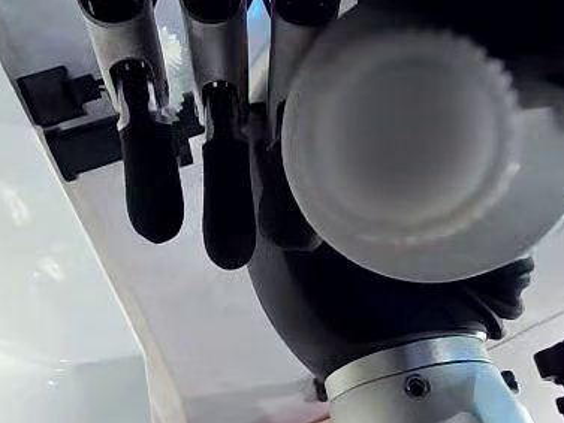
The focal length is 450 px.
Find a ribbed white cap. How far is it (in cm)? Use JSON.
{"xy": [403, 141], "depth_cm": 10.3}
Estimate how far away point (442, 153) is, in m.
0.102
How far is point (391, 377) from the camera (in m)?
0.136
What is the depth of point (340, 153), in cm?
10.6
